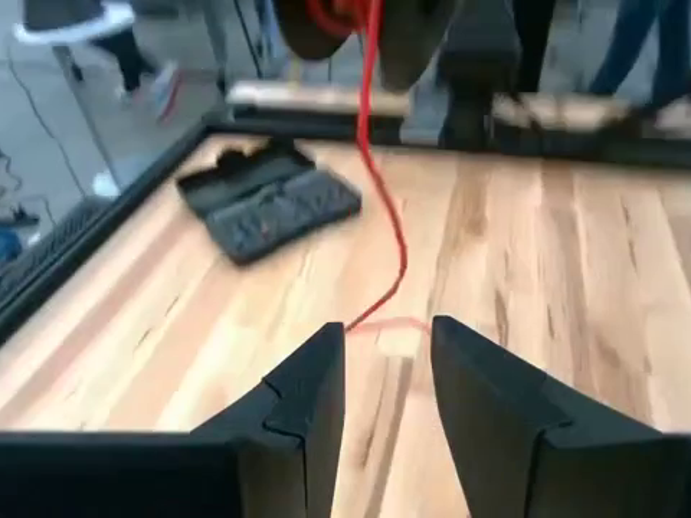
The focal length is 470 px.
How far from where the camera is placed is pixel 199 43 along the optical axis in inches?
124.71

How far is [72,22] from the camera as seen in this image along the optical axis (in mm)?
1535

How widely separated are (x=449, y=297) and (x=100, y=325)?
0.322m

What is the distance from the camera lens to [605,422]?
2.39 inches

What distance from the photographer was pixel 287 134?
65.0cm

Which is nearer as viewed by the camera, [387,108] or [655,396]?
[655,396]

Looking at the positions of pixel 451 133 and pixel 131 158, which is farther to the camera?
pixel 131 158

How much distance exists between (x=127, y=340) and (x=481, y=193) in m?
0.400

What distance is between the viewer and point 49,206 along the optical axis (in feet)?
6.257

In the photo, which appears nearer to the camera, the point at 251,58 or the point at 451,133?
the point at 451,133

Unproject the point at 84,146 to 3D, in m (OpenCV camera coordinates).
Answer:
(-1.286, -0.556, 2.278)

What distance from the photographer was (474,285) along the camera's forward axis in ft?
1.420

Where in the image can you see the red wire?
(395, 220)

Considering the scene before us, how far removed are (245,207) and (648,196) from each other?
446 mm

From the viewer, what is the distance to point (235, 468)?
0.035 meters

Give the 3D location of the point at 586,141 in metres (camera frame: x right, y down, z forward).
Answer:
(0.284, -0.138, 0.549)

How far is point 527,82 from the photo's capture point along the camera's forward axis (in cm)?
90.8

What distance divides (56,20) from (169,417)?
1.682 m
